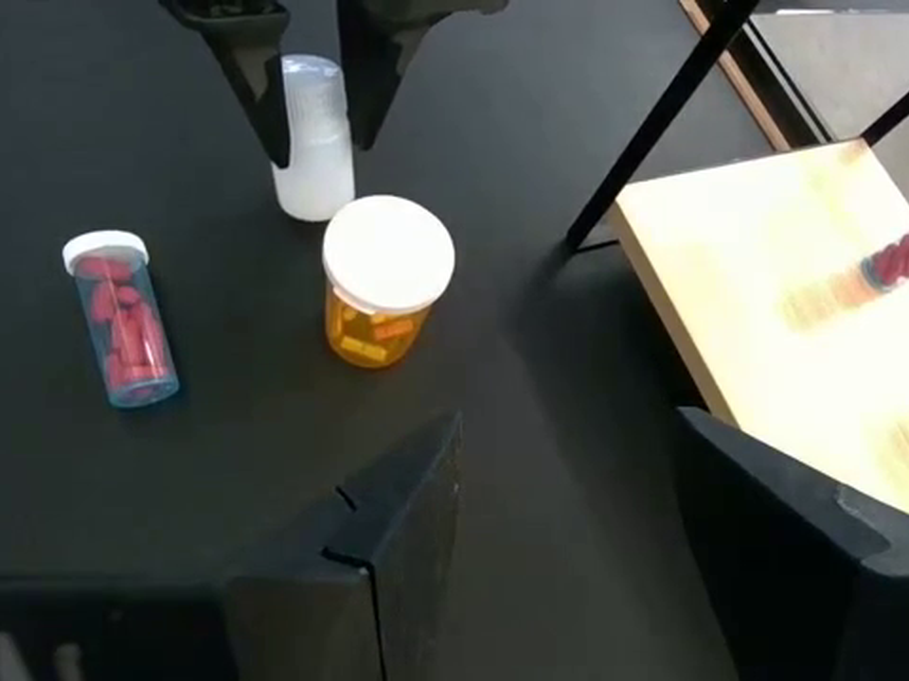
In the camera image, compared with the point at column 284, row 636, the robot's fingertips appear higher.
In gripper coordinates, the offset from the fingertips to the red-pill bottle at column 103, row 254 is 16.4 centimeters left, 0.6 centimeters up and 12.3 centimeters forward.
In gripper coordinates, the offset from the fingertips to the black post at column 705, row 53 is 5.3 centimeters right, 7.4 centimeters up and 14.2 centimeters forward.
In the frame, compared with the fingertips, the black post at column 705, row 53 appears higher.
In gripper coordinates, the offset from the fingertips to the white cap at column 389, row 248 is 5.7 centimeters left, 1.0 centimeters up and 11.4 centimeters forward.
